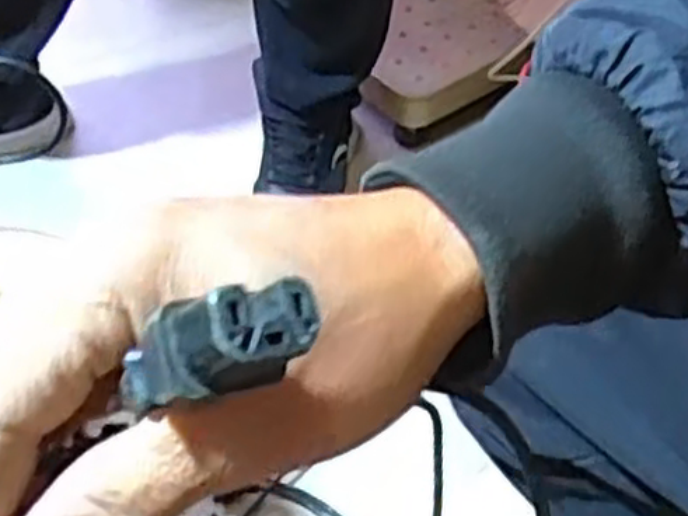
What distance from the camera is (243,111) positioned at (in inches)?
47.08

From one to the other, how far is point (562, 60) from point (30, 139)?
3.143 feet

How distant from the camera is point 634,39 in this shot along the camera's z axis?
27.4 centimetres

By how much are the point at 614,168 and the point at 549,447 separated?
1.129 feet

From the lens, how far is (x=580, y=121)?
27.4cm

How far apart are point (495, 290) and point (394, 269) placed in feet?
0.10

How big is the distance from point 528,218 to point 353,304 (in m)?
0.06

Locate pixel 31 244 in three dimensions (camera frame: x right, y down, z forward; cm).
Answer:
(-33.3, -2.0, 112.0)

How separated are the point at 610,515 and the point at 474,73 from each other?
64.1 centimetres

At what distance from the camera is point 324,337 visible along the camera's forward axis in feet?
0.77

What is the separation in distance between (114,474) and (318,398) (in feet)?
0.16

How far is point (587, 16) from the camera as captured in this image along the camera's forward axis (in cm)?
29.0

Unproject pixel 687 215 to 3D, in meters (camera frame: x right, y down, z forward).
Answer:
(0.102, -0.013, 0.275)

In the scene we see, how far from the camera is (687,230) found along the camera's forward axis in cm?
27.9

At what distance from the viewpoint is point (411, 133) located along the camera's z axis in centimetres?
118.6

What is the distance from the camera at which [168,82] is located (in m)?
1.29

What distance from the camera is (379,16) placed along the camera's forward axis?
965 mm

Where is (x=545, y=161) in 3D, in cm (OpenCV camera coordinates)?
(5.8, -2.7, 26.7)
